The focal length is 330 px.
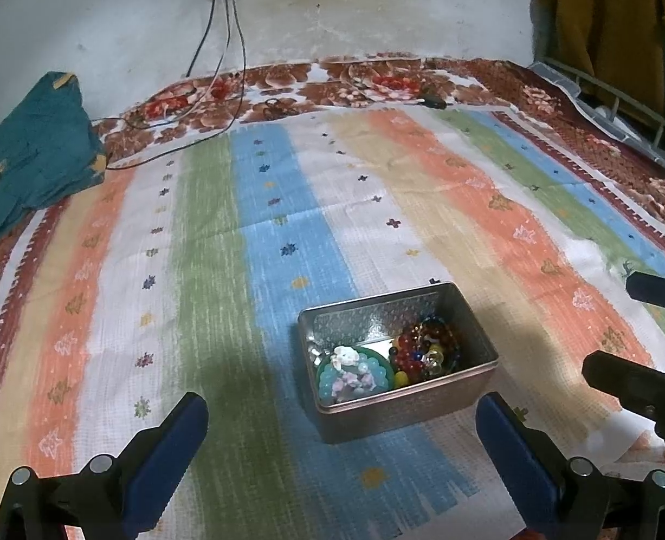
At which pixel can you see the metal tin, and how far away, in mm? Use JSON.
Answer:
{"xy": [398, 359], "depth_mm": 293}

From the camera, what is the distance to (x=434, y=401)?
22.5 centimetres

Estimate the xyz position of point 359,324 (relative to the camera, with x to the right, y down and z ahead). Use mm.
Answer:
(23, 48, 290)

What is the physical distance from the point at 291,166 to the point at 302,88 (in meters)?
0.439

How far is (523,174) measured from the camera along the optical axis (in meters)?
0.562

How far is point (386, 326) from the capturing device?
0.299 meters

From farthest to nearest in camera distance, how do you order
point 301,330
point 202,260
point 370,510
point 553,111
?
point 553,111, point 202,260, point 301,330, point 370,510

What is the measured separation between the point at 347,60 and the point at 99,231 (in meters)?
0.863

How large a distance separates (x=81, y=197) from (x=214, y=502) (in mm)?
686

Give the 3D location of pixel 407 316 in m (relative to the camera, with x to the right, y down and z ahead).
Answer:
(0.069, 0.041, 0.296)

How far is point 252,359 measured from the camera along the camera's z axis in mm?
296

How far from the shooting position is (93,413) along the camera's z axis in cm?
24.6

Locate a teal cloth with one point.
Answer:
[38, 164]

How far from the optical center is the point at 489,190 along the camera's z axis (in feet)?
1.637

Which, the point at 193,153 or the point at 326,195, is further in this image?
the point at 193,153

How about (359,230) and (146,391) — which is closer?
(146,391)

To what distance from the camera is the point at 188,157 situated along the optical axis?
2.030ft

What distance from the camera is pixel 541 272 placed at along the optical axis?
1.216ft

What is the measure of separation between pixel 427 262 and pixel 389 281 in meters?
0.057

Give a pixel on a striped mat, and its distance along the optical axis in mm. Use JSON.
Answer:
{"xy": [249, 229], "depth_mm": 442}
